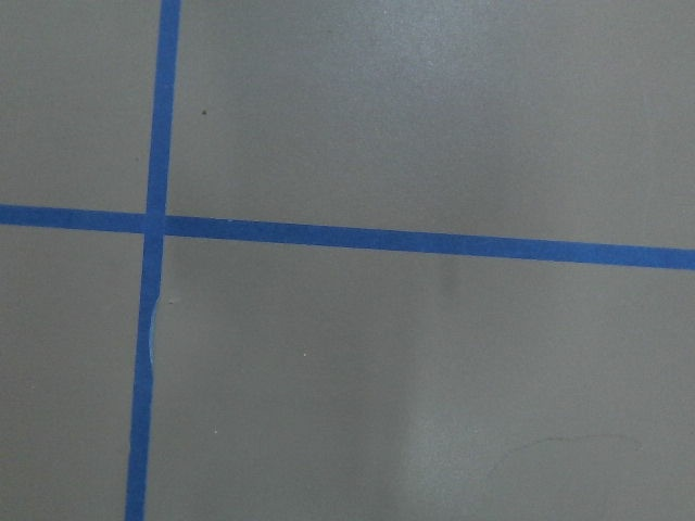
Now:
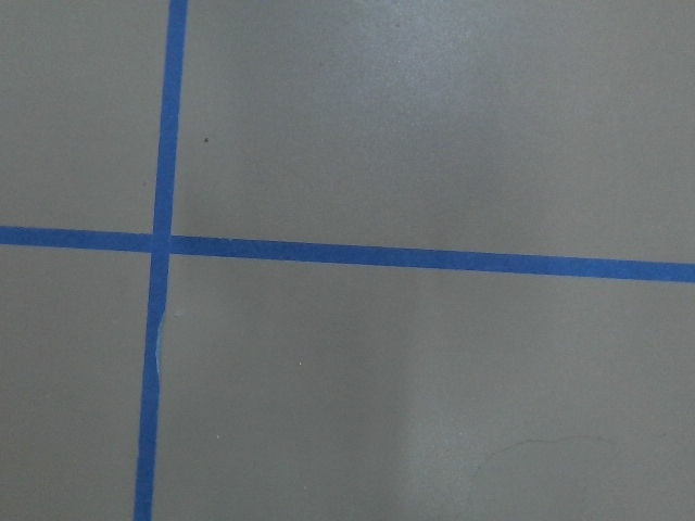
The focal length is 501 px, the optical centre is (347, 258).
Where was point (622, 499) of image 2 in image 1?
[645, 501]
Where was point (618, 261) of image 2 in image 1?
[646, 247]
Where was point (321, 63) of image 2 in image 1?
[330, 30]
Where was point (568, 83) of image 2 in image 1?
[596, 55]
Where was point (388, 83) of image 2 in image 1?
[402, 52]
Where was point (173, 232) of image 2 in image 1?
[168, 212]
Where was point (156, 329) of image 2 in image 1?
[150, 316]
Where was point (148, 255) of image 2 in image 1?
[141, 236]
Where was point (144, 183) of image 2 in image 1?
[137, 159]
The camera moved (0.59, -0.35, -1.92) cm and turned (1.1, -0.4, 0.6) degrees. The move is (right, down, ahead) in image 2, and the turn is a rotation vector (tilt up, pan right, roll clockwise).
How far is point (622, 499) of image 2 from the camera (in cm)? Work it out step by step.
Same point in image 1: (645, 501)
Lens distortion: small
With the camera's turn undone = (645, 501) rotated by (-1.1, 0.4, -0.6) degrees = (655, 511)
Parallax in x = 655 - 622 = 33 px
Pixels from centre = 655 - 347 = 308 px
Depth = (focal length * move right - pixels from centre * move ahead) / parallax = (501 * 0.59 - 308 * (-1.92)) / 33 = (295.59 - (-591.36)) / 33 = 886.95 / 33 = 26.9 cm
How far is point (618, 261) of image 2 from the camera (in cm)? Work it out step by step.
Same point in image 1: (646, 247)
Lens distortion: small
With the camera's turn undone = (646, 247) rotated by (-1.1, 0.4, -0.6) degrees = (651, 253)
Parallax in x = 651 - 618 = 33 px
Pixels from centre = 651 - 347 = 304 px
Depth = (focal length * move right - pixels from centre * move ahead) / parallax = (501 * 0.59 - 304 * (-1.92)) / 33 = (295.59 - (-583.68)) / 33 = 879.27 / 33 = 26.6 cm
